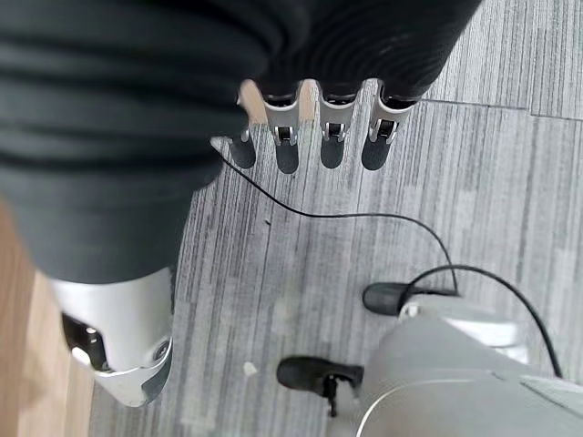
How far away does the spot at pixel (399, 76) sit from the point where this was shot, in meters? Its depth is about 0.084 meters.
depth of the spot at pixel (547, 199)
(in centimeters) It's about 55.4 centimeters away.
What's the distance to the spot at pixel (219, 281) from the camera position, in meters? Looks like 0.613 meters.
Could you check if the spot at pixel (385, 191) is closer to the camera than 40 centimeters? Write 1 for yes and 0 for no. 0
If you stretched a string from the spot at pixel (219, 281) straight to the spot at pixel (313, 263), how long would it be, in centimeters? About 20.3 centimeters apart.
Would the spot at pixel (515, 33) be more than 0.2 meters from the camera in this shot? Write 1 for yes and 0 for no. 1
